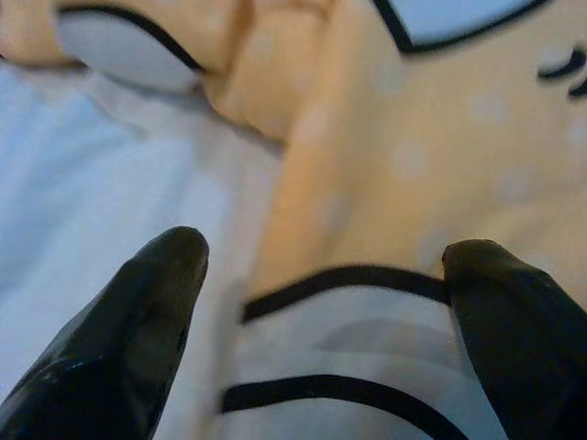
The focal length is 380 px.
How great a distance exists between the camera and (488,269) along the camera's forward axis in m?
0.083

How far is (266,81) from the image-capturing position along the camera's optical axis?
0.435 feet

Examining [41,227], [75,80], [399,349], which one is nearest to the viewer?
[399,349]

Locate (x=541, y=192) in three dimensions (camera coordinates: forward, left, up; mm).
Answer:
(111, -73, 8)

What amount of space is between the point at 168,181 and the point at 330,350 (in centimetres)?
9.7

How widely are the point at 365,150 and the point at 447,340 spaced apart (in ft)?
0.179

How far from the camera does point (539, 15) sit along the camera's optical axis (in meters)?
0.113

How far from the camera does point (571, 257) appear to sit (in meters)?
0.105

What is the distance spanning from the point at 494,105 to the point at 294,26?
0.218ft

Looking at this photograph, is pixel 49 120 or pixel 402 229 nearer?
pixel 402 229

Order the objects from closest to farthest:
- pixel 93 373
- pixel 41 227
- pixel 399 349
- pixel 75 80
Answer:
pixel 93 373 < pixel 399 349 < pixel 41 227 < pixel 75 80

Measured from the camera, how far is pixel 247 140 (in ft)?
0.543

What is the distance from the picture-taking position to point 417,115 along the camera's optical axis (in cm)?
11.1

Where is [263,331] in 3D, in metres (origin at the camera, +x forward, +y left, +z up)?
(0.099, 0.008, -0.029)

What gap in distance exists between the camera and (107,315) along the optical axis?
0.206 ft

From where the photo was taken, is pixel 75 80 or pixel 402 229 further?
pixel 75 80

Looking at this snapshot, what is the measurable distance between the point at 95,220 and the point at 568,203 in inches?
6.47

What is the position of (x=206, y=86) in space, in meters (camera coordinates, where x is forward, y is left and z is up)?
(0.148, 0.035, 0.053)

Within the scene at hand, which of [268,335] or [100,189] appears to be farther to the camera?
[100,189]

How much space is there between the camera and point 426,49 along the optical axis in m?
0.110

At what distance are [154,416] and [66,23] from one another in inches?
6.85

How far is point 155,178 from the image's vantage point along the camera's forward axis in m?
0.154

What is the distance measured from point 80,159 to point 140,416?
0.419 ft
